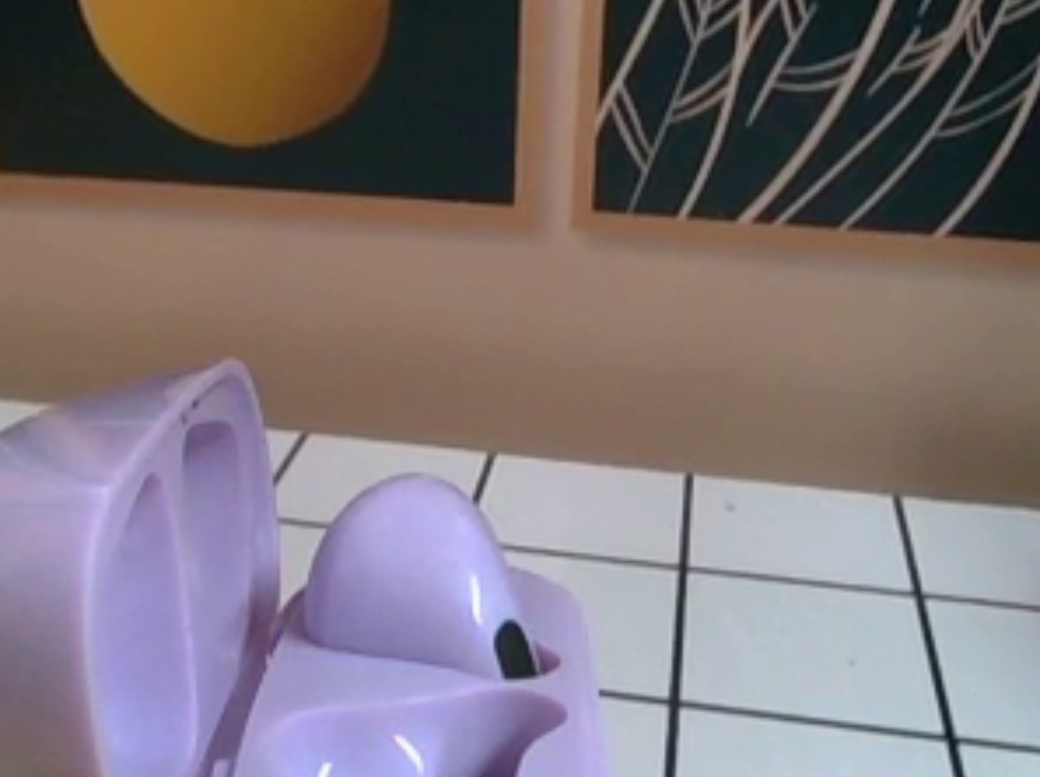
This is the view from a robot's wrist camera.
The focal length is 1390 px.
An arrow drawn on the photo from the lid to the lilac earbud near (407, 572) points which way horizontally, left or right? Answer in JSON.
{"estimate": "right"}

Turning the picture a quarter turn clockwise, is the lilac earbud near (407, 572) then below or above the lid? Answer in JSON.
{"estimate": "below"}

